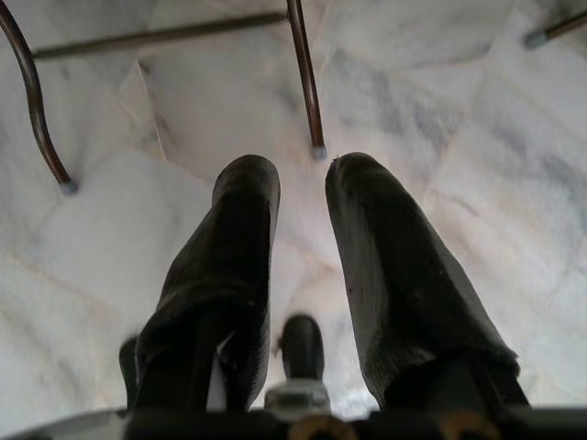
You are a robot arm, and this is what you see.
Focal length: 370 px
Can you tell how far the surface at column 535, row 42 is from the camera?
67.2cm

Quick one: depth of the surface at column 188, row 186?
68.1cm

From the camera, how far is the surface at column 373, row 137?
67.5cm

